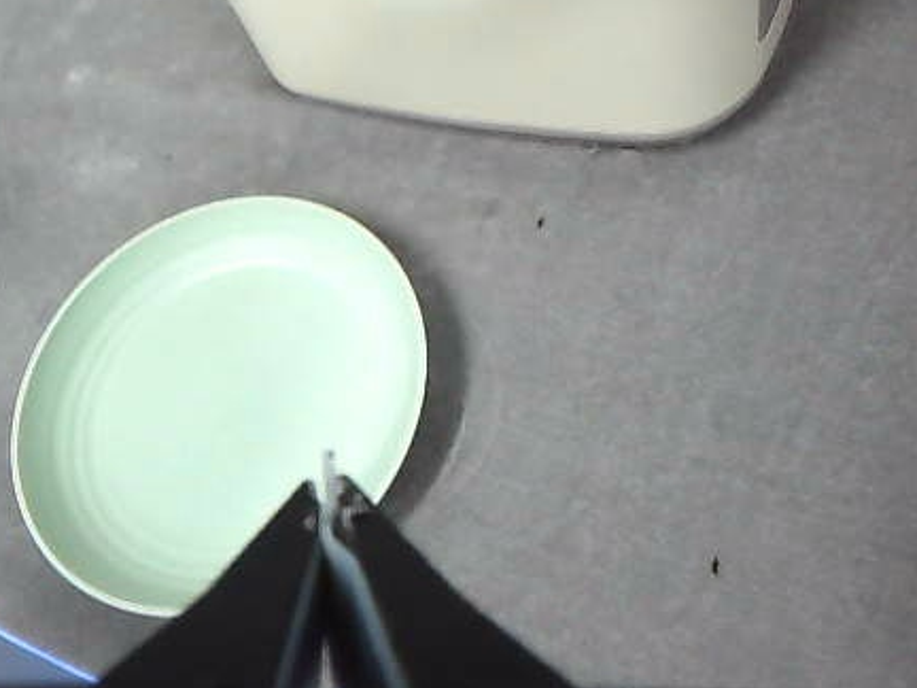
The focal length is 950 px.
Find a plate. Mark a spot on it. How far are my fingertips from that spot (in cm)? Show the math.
Where the fingertips would meet: pixel (328, 504), depth ≈ 13.4 cm
Plate: pixel (243, 342), depth ≈ 44.8 cm
Ahead = object depth - fingertip depth = 44.8 - 13.4 = 31.4 cm
Right of the fingertips ≈ -4.0 cm
Down from the fingertips ≈ -1.5 cm
Straight-line distance = √(ahead² + right² + down²) = √(31.4² + (-4.0)² + (-1.5)²) = 31.7 cm
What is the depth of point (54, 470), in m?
0.446
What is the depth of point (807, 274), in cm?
37.7
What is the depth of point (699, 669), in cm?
32.9
